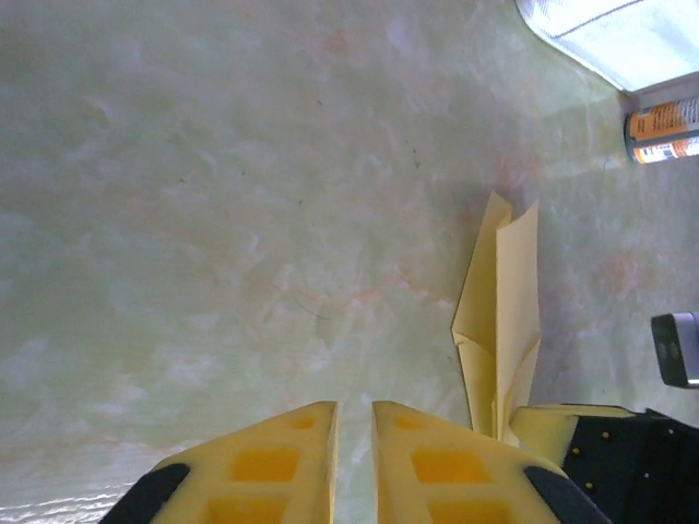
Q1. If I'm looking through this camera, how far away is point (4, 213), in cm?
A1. ~12.6 centimeters

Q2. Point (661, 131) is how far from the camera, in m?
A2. ~0.395 meters

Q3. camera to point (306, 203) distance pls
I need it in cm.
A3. ~19.1 centimeters

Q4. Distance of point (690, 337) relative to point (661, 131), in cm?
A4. ~25.3 centimeters

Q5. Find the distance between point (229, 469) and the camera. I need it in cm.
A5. ~6.8 centimeters

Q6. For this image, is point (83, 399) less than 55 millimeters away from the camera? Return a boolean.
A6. false

